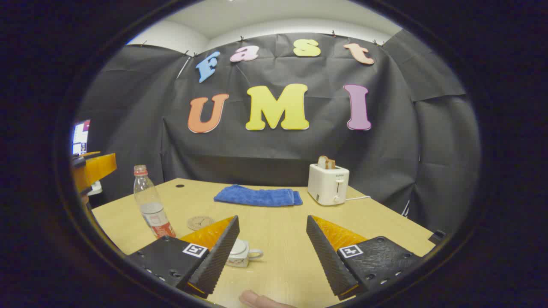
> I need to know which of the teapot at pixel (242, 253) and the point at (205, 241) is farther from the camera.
the teapot at pixel (242, 253)
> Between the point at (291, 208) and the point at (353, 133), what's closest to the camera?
the point at (291, 208)
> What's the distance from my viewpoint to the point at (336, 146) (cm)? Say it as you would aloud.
sixty-eight centimetres
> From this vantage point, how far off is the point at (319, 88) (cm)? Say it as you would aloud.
sixty-four centimetres
